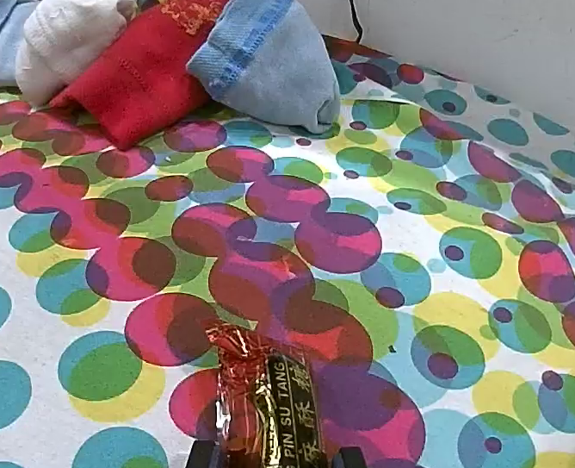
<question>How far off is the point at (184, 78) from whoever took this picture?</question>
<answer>Somewhere near 23.3 centimeters.</answer>
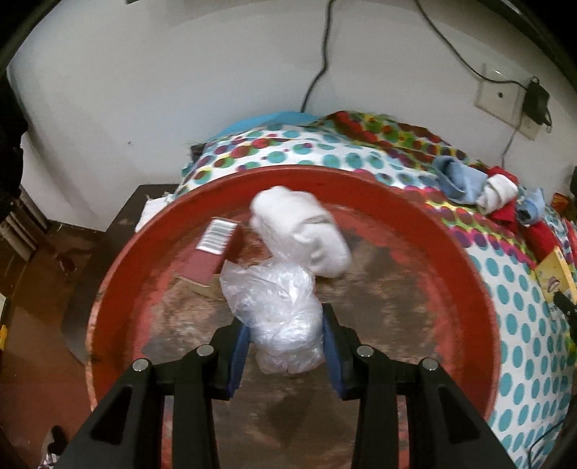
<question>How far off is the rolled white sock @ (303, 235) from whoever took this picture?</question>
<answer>Somewhere near 15.5 centimeters.</answer>
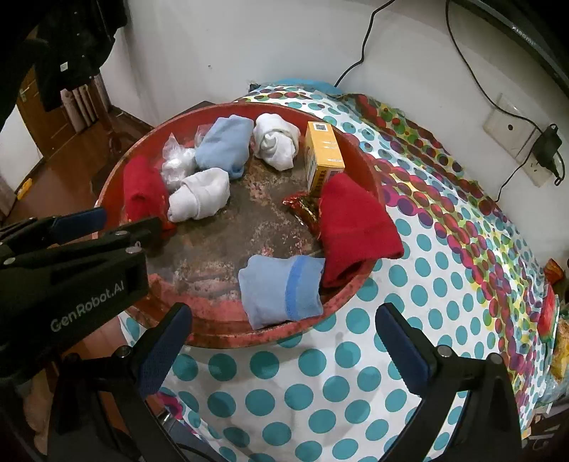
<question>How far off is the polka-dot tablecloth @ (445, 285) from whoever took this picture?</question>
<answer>Somewhere near 20.7 centimeters.</answer>
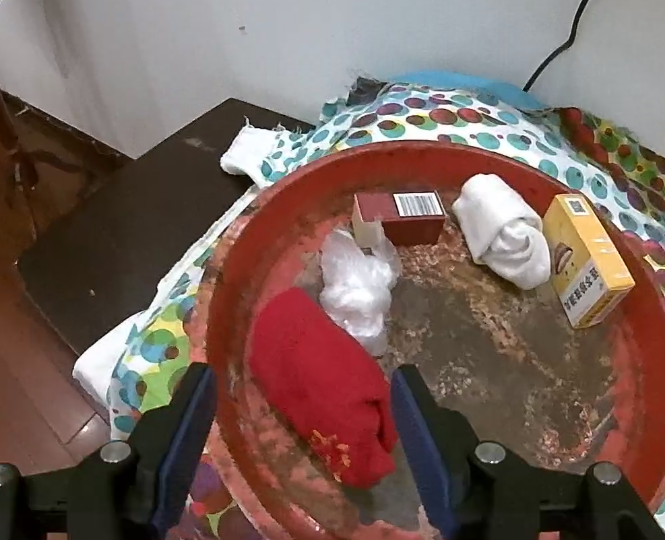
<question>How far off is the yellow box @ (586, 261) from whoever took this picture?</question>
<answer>Somewhere near 24.6 centimeters.</answer>
